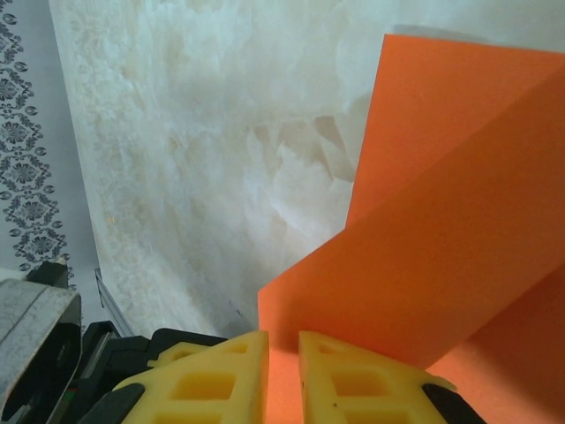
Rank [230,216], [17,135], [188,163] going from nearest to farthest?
1. [230,216]
2. [188,163]
3. [17,135]

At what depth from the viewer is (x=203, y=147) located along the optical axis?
0.184 metres

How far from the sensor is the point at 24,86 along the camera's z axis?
477mm

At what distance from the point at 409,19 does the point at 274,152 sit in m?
0.067

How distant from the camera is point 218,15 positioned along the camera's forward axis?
0.148 m

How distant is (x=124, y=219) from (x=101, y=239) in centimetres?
15.5

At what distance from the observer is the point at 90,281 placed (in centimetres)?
59.7

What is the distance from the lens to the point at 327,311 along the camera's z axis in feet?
0.271

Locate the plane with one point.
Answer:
(441, 238)

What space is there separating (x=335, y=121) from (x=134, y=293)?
356mm

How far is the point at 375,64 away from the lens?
95 millimetres

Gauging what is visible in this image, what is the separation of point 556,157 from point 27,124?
2.000 feet

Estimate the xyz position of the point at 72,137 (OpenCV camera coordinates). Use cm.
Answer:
(-31.8, -11.9, 52.1)

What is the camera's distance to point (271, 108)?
0.134m

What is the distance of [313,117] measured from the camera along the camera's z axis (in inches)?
4.61

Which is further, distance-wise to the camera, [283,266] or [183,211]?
[183,211]

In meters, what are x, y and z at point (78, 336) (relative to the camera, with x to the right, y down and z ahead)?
(-0.072, 0.042, 0.121)

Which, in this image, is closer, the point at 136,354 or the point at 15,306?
the point at 15,306
